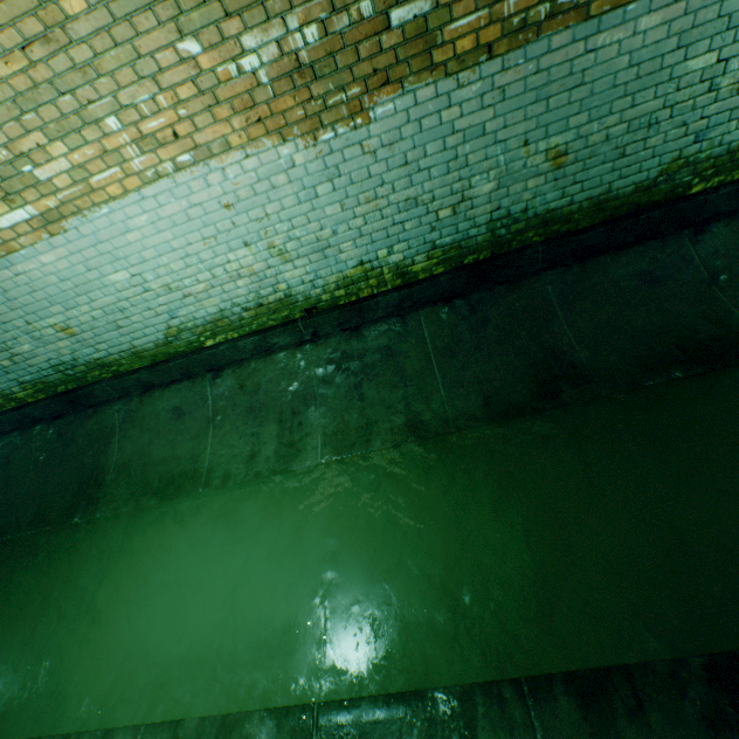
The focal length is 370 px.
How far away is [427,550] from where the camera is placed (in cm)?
281

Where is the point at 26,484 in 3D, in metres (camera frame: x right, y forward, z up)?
(-4.12, 4.48, -1.39)

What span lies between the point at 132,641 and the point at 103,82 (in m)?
4.15

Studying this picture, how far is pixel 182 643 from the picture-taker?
9.56 feet

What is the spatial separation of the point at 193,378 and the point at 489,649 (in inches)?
150

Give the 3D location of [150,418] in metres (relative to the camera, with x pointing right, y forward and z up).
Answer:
(-2.56, 4.36, -0.57)

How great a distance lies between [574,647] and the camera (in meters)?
2.22

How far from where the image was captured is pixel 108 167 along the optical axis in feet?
9.34

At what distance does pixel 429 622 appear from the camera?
2.51 meters

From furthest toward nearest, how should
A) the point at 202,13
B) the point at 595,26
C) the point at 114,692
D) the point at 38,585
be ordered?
the point at 38,585 > the point at 114,692 > the point at 595,26 > the point at 202,13

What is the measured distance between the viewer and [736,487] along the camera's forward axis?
2.48 metres

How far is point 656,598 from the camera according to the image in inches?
88.4

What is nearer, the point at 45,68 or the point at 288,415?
the point at 45,68

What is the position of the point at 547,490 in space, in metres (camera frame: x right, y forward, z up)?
(1.34, 2.82, -0.91)

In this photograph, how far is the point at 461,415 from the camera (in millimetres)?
3320

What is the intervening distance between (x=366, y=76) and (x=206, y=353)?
9.99 ft

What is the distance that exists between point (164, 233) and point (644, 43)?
12.8 feet

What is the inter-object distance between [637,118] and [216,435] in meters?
4.73

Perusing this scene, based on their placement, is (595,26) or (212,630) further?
(212,630)

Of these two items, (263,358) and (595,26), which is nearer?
(595,26)

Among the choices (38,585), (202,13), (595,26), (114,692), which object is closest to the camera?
(202,13)

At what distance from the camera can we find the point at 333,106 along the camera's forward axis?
2.69m

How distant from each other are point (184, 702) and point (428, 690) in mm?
1785
